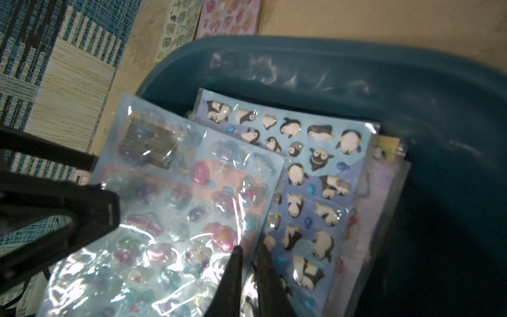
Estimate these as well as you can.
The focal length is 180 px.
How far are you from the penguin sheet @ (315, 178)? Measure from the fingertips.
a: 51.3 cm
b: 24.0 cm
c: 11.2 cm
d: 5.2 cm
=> d
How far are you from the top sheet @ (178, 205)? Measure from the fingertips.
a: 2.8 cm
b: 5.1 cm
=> b
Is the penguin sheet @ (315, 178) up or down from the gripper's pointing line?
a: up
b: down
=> a
